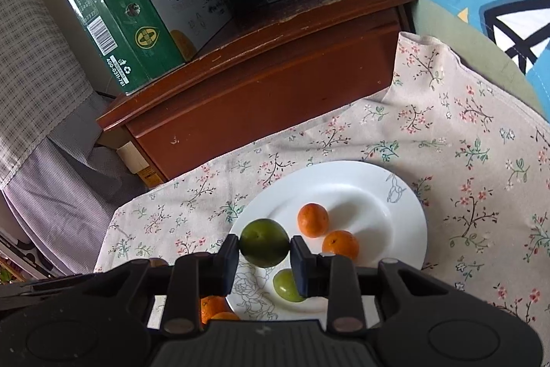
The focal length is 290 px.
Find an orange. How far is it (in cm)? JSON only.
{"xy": [312, 218], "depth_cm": 26.1}
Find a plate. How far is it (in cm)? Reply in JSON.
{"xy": [370, 203], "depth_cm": 27.4}
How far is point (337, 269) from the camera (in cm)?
8.6
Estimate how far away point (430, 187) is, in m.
0.257
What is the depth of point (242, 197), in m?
0.375
